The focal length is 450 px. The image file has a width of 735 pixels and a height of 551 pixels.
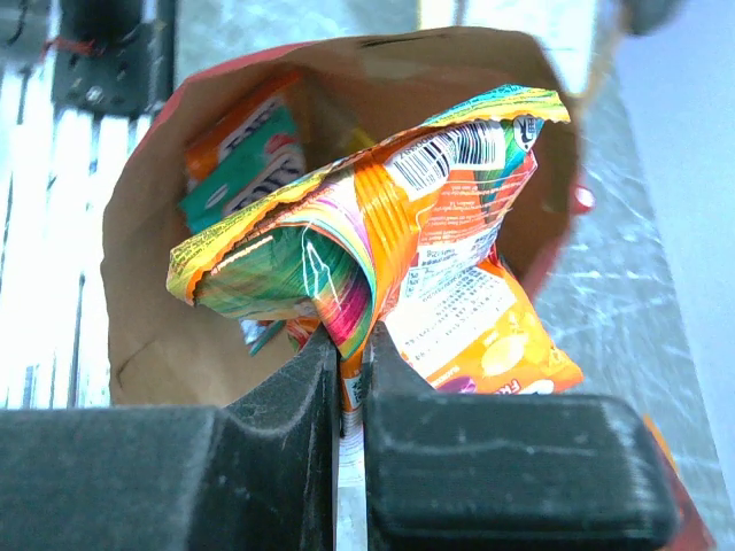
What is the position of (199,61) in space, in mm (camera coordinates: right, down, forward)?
(-189, -225, 478)

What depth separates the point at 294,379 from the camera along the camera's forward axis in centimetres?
9.2

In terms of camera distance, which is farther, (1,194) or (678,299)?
(678,299)

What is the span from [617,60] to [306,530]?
3.095 ft

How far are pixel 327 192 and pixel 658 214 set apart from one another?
761 mm

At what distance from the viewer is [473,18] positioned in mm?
558

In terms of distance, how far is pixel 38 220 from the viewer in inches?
14.81

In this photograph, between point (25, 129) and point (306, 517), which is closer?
point (306, 517)

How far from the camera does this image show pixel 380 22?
59.4 cm

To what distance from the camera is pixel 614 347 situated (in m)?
0.60

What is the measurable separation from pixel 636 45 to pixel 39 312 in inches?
36.15

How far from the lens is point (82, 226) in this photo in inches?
15.29

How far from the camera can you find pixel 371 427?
0.03 metres

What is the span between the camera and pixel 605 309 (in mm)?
615

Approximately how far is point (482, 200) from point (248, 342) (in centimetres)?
30.1

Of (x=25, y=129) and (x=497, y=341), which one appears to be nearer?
(x=497, y=341)

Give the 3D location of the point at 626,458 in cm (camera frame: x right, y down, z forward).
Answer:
(1.8, 1.3, 3.2)
